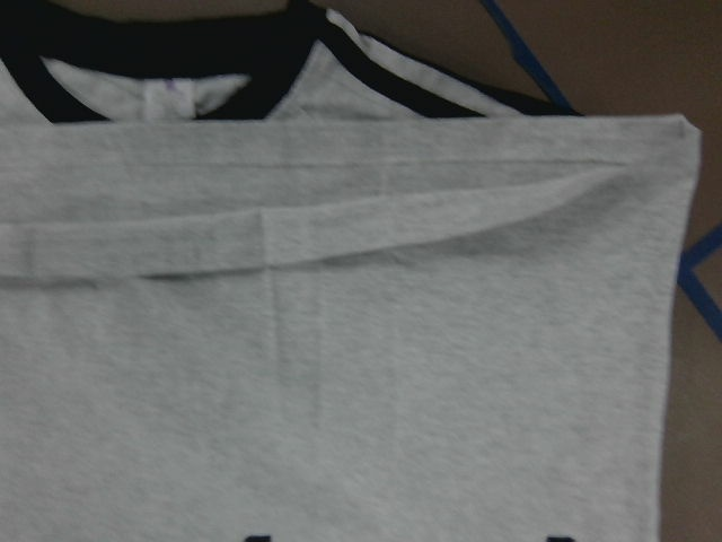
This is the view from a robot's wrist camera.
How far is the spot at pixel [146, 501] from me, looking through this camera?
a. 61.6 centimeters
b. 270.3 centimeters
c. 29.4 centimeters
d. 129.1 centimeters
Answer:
c.
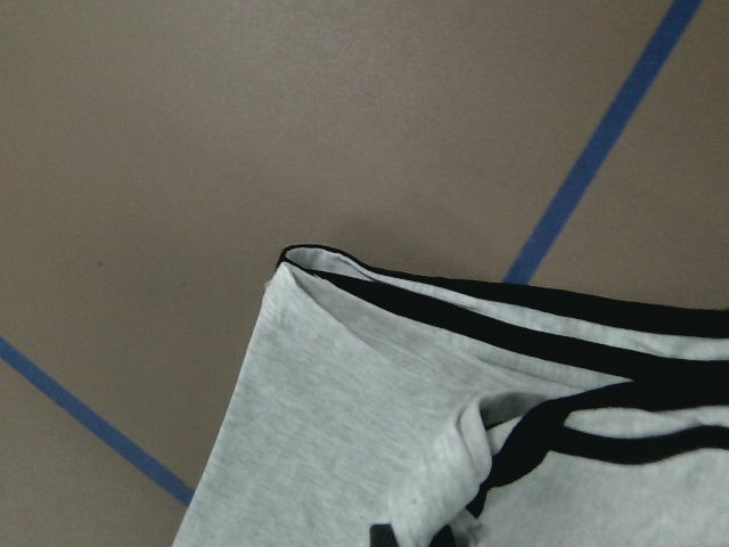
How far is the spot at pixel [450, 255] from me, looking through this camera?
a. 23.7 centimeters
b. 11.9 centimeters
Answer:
a.
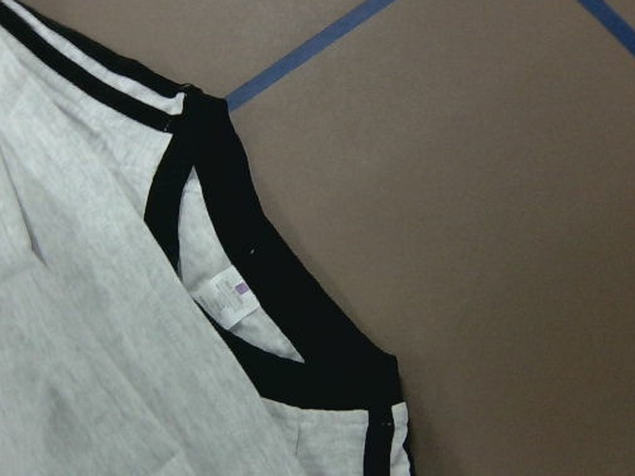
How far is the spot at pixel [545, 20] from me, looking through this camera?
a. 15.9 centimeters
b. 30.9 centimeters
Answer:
b.
